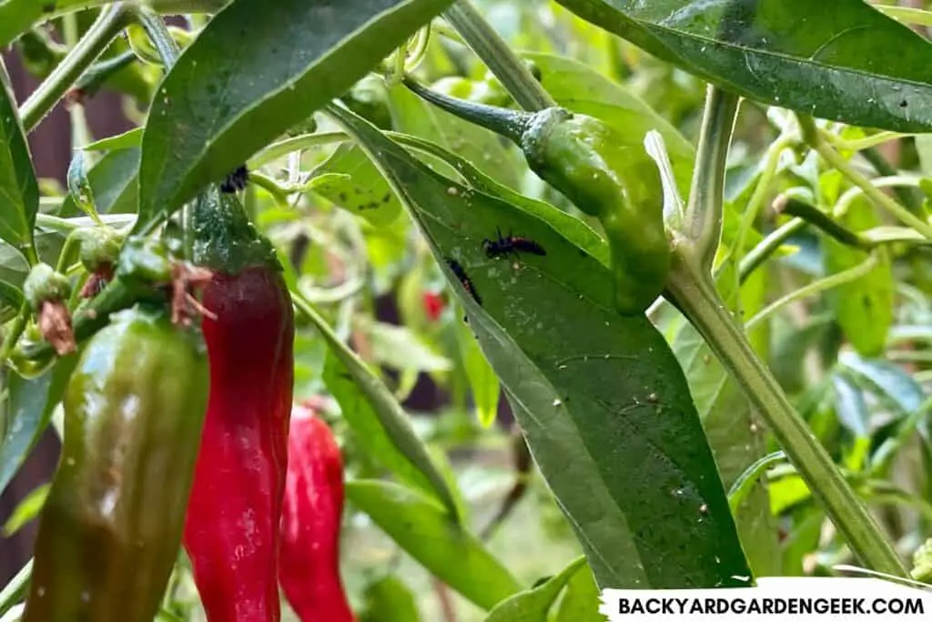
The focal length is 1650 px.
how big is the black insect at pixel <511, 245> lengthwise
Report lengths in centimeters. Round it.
approx. 1 centimetre

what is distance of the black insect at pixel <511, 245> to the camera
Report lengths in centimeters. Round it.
approx. 26 centimetres

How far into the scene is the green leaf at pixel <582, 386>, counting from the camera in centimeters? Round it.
approx. 26 centimetres

